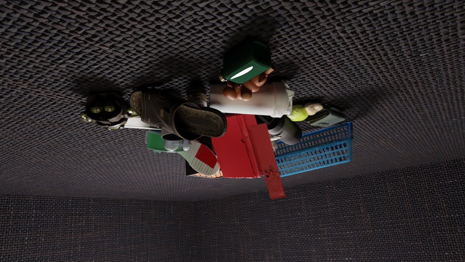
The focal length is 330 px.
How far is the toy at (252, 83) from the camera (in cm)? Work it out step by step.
Edges: (224, 88), (273, 70)
Actual span across the line of sight ≈ 12.1 cm
Apparent span = √((273 − 224)² + (88 − 70)²) = 52 px
Distance = focal length × actual span / apparent span = 330 × 12.1 / 52 = 76.8 cm
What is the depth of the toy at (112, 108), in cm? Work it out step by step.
Edges: (86, 101), (137, 116)
Actual span across the line of sight ≈ 14.4 cm
Apparent span = √((137 − 86)² + (116 − 101)²) = 53 px
Distance = focal length × actual span / apparent span = 330 × 14.4 / 53 = 89.7 cm
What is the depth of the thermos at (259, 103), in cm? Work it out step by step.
Edges: (209, 99), (292, 99)
Actual span across the line of sight ≈ 21.9 cm
Apparent span = 292 − 209 = 83 px
Distance = focal length × actual span / apparent span = 330 × 21.9 / 83 = 87.1 cm
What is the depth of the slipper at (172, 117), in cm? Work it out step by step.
Edges: (129, 103), (225, 132)
Actual span across the line of sight ≈ 25.3 cm
Apparent span = √((225 − 129)² + (132 − 103)²) = 100 px
Distance = focal length × actual span / apparent span = 330 × 25.3 / 100 = 83.5 cm
